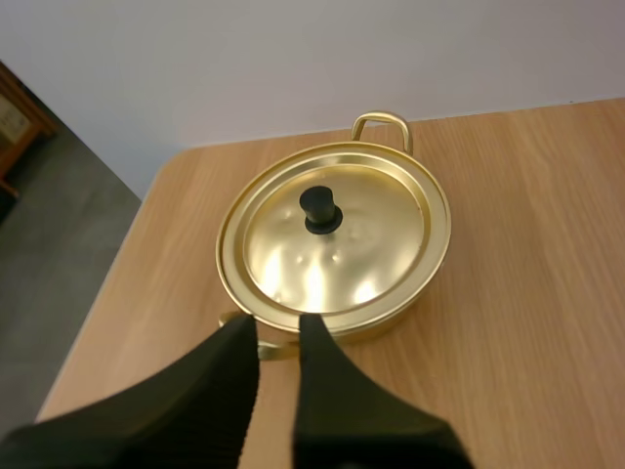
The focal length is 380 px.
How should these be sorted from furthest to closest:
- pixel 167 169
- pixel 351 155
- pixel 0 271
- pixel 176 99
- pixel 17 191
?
pixel 17 191
pixel 0 271
pixel 167 169
pixel 176 99
pixel 351 155

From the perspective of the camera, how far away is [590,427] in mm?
226

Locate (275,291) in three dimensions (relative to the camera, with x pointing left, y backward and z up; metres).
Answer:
(0.029, -0.252, -0.038)

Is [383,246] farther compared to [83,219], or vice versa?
[83,219]

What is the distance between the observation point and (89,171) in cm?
186.4

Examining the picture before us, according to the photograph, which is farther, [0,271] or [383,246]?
[0,271]

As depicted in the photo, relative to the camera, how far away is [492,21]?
0.335 meters

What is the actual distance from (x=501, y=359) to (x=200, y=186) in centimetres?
35.9

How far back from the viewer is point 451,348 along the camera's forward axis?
0.273m

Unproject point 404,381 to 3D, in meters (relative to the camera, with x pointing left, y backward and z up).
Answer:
(-0.060, -0.268, -0.105)

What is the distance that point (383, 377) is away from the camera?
0.894 feet

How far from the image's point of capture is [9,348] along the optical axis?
133.0 centimetres

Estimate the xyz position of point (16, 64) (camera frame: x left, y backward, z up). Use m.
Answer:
(0.333, -0.414, 0.186)

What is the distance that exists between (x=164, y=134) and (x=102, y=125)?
79 mm

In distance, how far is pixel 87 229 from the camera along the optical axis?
63.08 inches

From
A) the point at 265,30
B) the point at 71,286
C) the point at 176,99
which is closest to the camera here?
the point at 265,30

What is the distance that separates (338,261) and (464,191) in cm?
17.1

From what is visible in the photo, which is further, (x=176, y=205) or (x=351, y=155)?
(x=176, y=205)

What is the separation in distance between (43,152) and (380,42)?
2.405 metres

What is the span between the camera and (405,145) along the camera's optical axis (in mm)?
296

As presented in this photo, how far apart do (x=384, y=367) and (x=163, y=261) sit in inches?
9.83

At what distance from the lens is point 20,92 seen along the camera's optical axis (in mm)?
2072

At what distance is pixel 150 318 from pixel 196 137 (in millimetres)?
239
